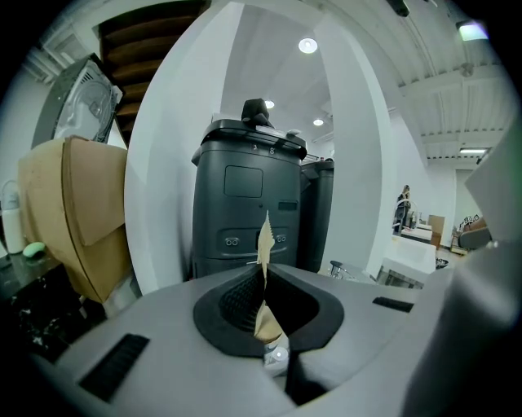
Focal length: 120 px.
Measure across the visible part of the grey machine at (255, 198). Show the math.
Actual span ≈ 50.5 cm
Endpoints: (194, 198), (300, 198)
Span in the image = 300 - 194 = 106 px
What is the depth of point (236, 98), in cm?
453.5
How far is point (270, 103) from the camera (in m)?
4.906
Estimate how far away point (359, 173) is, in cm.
43.1
